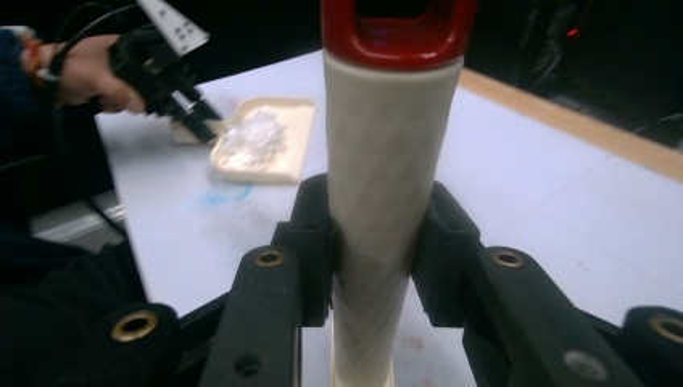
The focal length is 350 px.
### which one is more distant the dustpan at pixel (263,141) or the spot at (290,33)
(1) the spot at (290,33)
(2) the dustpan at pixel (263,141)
1

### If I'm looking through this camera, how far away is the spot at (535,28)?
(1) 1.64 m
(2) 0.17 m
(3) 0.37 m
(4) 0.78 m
1

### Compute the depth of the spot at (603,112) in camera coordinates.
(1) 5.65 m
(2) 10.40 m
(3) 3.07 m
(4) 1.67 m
4

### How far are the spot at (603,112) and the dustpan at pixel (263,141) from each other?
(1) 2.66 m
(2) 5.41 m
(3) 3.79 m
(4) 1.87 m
4

